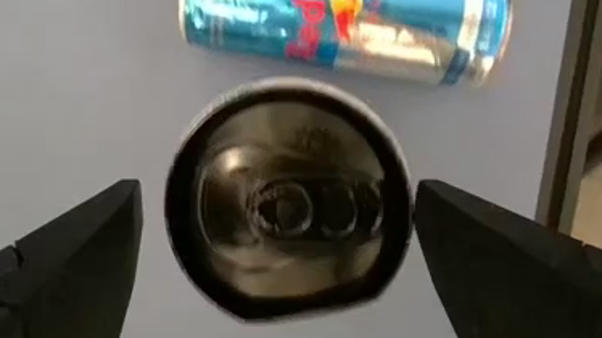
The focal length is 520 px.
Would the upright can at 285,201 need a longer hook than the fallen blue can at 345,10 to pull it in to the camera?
no
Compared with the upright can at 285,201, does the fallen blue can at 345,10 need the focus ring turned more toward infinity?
yes
